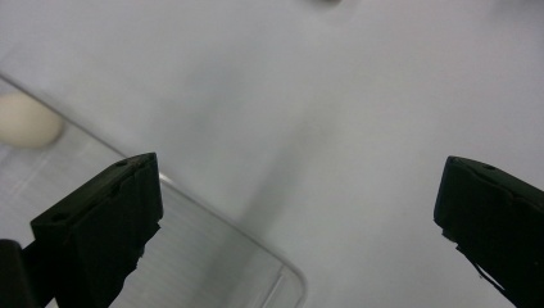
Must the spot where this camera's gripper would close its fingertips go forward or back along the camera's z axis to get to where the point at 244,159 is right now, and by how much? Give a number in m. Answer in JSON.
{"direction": "forward", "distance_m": 0.108}

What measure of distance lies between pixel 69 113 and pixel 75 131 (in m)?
0.02

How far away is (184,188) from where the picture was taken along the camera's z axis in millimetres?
215

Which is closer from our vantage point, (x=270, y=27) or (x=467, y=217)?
(x=467, y=217)

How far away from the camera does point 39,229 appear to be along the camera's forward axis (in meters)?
0.06

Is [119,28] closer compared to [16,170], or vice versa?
[16,170]

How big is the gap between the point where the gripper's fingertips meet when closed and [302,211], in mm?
109

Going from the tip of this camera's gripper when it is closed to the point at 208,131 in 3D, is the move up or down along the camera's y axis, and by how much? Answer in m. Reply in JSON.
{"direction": "up", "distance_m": 0.026}

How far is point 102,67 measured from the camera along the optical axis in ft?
0.76

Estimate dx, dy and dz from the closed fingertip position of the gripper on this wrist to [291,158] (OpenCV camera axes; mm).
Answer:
(6, -4, 109)

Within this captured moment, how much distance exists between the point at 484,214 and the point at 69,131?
26.4 cm

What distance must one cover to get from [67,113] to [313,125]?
199 mm

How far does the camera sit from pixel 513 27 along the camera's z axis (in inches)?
9.89

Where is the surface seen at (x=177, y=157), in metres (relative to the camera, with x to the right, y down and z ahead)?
(-0.074, 0.002, 0.220)

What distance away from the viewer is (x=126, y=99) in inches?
8.91

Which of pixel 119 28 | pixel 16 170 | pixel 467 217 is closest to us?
pixel 467 217

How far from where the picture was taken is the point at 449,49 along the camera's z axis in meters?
0.25

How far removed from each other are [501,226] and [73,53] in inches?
11.62

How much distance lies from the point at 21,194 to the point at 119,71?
120 millimetres

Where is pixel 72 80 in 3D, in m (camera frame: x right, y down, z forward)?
(-0.164, -0.061, 0.228)

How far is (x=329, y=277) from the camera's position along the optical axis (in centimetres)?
20.8

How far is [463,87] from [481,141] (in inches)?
1.92

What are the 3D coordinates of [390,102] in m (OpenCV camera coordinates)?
(0.100, -0.044, 0.235)

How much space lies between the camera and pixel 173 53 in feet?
0.77

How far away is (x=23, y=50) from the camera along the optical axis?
230 millimetres

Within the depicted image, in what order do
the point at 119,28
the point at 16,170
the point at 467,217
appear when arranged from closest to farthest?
1. the point at 467,217
2. the point at 16,170
3. the point at 119,28
